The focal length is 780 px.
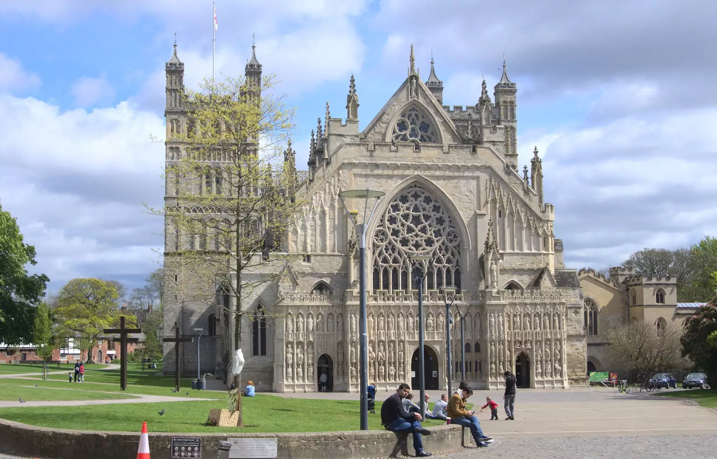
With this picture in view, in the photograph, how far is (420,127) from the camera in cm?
5256

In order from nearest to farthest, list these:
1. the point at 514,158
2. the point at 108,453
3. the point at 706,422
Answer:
the point at 108,453
the point at 706,422
the point at 514,158

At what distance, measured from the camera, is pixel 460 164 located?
51125mm

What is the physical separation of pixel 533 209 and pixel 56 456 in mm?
40491

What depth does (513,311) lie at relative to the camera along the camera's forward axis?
48625mm

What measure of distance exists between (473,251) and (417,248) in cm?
366

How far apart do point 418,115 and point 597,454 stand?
1473 inches

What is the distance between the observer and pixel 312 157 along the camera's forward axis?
228 feet

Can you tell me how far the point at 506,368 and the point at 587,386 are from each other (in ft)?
21.3

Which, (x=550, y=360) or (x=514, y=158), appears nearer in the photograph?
(x=550, y=360)

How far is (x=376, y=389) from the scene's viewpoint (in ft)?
150

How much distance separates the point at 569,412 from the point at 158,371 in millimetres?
52080

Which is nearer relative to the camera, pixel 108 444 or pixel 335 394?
pixel 108 444

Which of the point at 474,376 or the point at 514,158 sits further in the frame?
the point at 514,158

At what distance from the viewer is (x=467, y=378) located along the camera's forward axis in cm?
4806

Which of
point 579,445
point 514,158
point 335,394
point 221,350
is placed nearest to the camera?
point 579,445

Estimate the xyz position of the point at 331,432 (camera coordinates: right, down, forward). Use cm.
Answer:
(-57, 432, 1659)

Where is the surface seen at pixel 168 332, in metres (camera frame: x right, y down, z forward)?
(-14.95, 8.10, 61.44)

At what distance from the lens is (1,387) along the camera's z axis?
105 ft

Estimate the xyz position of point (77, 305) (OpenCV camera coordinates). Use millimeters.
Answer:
(-28704, 7766, 79750)

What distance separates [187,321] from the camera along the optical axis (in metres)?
63.1

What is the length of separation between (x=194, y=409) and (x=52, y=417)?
555 centimetres

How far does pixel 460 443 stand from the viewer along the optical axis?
63.1 ft
